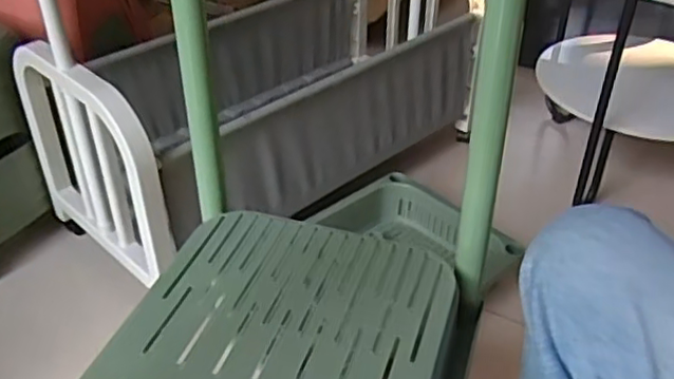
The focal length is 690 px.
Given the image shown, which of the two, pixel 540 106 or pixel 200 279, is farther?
pixel 540 106

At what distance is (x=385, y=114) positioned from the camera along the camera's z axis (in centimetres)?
125.4

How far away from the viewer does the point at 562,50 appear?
1434 millimetres

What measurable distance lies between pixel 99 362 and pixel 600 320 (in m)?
0.371

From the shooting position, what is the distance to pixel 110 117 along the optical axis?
33.89 inches

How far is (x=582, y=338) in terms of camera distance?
0.502 meters

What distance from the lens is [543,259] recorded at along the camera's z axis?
52.3 cm

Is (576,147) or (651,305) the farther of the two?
(576,147)

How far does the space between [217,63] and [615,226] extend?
3.202 ft

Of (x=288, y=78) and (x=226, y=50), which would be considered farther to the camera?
(x=288, y=78)

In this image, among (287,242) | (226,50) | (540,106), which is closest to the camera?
(287,242)

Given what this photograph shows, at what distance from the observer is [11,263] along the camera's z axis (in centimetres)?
114.0

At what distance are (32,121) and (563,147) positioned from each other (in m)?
1.118

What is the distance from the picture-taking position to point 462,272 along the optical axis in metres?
0.610

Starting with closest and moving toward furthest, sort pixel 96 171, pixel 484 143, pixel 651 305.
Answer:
pixel 651 305 → pixel 484 143 → pixel 96 171

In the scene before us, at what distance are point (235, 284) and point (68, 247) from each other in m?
0.726

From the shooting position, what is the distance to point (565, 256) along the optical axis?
0.510 m

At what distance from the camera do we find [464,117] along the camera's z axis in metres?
1.444

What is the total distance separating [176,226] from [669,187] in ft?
3.208

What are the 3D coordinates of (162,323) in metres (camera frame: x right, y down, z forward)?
(-0.140, 0.107, 0.547)

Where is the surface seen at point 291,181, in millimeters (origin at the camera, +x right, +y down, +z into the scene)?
(-75, -14, 1112)

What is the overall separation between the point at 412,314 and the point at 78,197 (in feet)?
2.509

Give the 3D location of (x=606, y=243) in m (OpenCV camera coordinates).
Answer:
(0.195, 0.039, 0.498)
